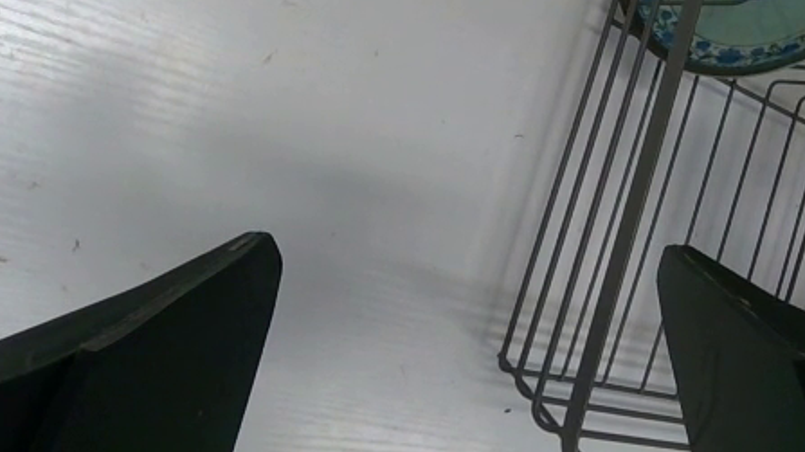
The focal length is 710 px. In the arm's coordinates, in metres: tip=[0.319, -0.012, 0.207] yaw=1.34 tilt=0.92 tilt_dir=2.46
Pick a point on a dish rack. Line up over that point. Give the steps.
Dish rack: pixel (742, 168)
Spot straight below the gripper: (266, 179)
Offset right in the picture ≈ 0.303 m
Offset up in the picture ≈ -0.005 m
Picture right, in the arm's axes = (cos(yaw), sin(yaw)) = (cos(1.34), sin(1.34)) = (0.229, 0.973)
Picture up, in the arm's axes = (-sin(yaw), cos(yaw)) = (-0.973, 0.229)
Move = offset right · picture right + offset up · picture up = 0.303 · (0.229, 0.973) + (-0.005) · (-0.973, 0.229) = (0.074, 0.294) m
Goal = tip + move = (0.319, -0.012) + (0.074, 0.294) = (0.393, 0.282) m
Length of the move = √(0.074² + 0.294²) = 0.303 m
Lined up before the move (within 0.02 m)? 0.303 ≥ 0.02, so no
